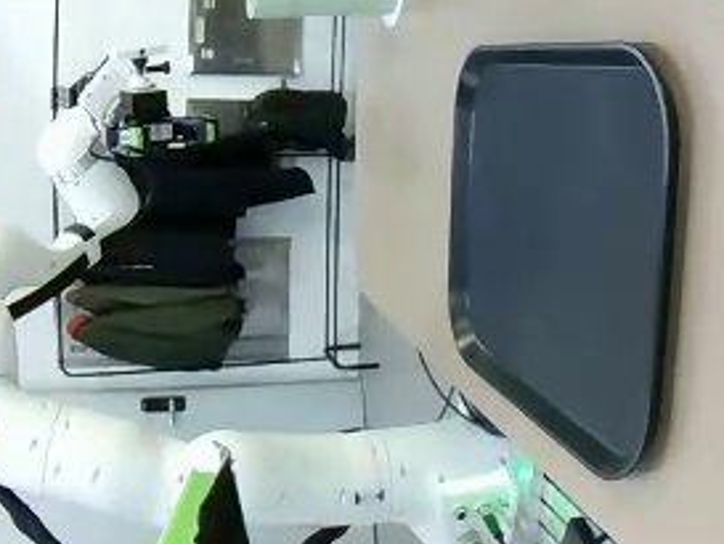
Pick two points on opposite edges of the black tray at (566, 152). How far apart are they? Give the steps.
Physical size ≈ 26.3 cm
Edge pixels: (554, 437), (570, 47)
Size in the image = √((570 − 554)² + (437 − 47)²) = 390 px
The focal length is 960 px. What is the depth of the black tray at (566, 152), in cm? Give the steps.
Depth = focal length × physical size ÷ size in the image = 960 × 26.3 ÷ 390 = 64.7 cm
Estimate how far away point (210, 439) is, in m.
1.005
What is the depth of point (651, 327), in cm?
52.5
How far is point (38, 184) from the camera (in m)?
3.936
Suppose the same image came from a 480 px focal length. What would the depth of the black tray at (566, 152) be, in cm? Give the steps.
Depth = focal length × physical size ÷ size in the image = 480 × 26.3 ÷ 390 = 32.4 cm
